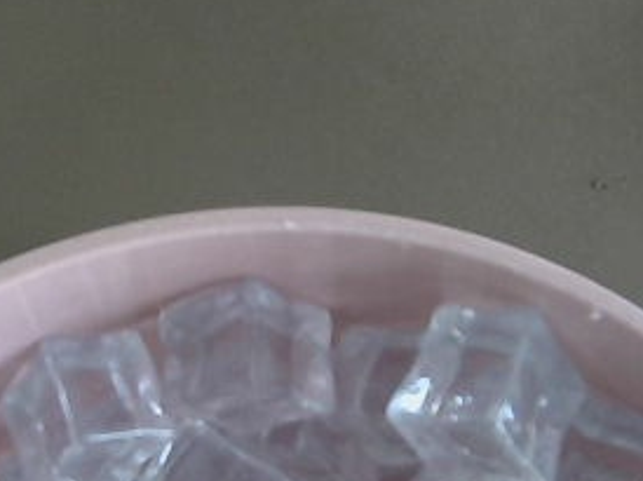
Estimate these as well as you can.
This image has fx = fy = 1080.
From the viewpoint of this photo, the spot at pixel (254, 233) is 161 millimetres away.
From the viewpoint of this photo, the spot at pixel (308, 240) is 166 millimetres away.
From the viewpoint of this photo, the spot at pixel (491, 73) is 273 millimetres away.
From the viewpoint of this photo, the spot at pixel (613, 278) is 273 millimetres away.
